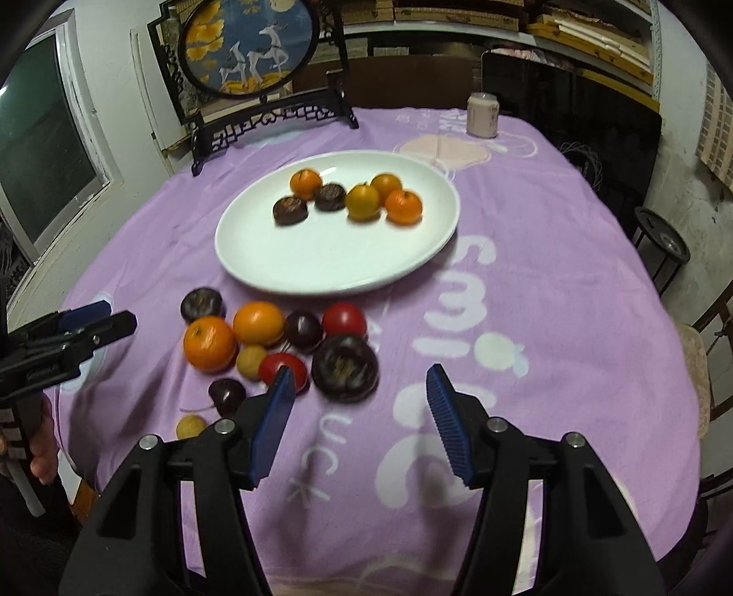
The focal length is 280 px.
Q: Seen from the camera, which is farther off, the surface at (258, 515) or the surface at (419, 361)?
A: the surface at (419, 361)
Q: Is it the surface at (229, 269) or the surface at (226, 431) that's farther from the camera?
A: the surface at (229, 269)
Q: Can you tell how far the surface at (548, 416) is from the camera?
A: 14.6 cm
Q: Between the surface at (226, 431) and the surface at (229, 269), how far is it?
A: 17.8 cm
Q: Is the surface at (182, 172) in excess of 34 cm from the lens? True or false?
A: true
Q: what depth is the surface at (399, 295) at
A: 22.9 cm
